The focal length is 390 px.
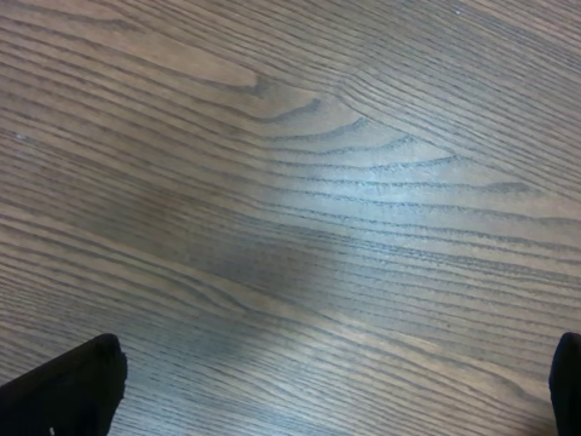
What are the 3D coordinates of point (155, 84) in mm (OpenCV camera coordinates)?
(-78, -78, 235)

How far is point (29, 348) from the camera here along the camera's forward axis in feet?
0.793

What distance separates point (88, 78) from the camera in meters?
0.233

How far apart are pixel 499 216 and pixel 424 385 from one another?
0.121m

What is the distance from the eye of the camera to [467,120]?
0.792 ft

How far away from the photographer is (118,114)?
0.235 m

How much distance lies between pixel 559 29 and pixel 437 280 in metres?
0.180

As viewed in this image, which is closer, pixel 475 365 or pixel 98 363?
pixel 98 363

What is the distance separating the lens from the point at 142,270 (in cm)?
24.1

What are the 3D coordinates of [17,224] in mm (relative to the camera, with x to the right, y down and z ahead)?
(-158, 4, 237)

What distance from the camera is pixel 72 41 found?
0.761 ft

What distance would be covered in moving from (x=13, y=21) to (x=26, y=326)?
175 millimetres

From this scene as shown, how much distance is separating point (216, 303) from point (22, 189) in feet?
0.424

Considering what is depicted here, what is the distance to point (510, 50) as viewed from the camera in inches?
9.43

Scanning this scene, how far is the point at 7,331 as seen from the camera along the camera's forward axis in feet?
0.791

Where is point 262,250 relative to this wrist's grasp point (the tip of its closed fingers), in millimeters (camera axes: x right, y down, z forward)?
(-22, -14, 147)

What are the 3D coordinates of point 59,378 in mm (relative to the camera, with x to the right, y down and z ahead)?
(-46, 32, 81)

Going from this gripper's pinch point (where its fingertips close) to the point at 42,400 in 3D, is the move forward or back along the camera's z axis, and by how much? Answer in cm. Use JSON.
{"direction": "back", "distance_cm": 1.8}

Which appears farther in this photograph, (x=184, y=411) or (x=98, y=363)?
(x=184, y=411)

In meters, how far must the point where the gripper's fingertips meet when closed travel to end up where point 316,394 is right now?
0.173

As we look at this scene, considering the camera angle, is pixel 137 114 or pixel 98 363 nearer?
pixel 98 363

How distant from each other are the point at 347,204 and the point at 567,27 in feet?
0.601

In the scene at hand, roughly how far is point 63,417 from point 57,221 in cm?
18.2

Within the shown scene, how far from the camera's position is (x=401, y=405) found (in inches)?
9.90

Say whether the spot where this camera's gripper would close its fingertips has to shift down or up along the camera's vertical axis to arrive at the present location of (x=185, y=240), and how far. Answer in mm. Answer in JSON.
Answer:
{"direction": "up", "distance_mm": 20}
